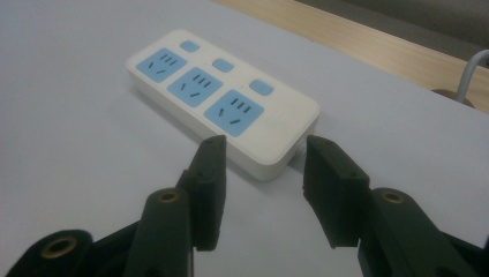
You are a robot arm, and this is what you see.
[request] I'm curious how wide the power strip at (228, 100) is. (Unit: cm)
[reply] 7.4 centimeters
